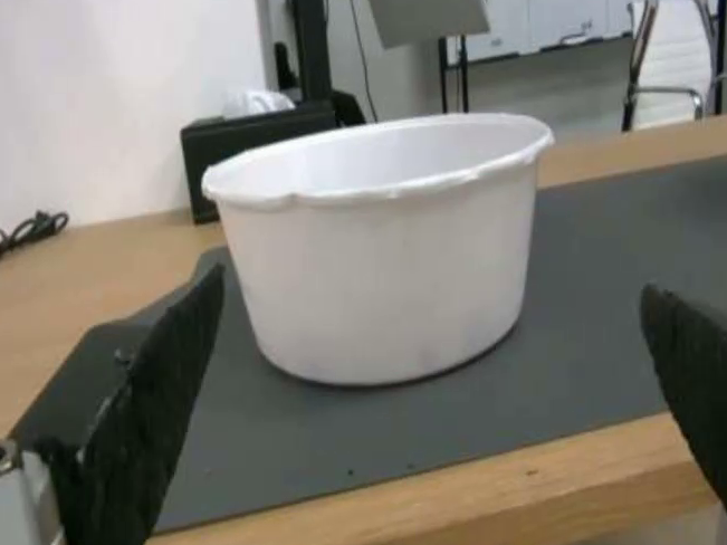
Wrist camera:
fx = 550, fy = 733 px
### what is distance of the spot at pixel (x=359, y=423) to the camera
0.293 m.

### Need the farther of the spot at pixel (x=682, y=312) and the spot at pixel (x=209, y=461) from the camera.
The spot at pixel (x=209, y=461).

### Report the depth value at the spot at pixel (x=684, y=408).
0.105 m.

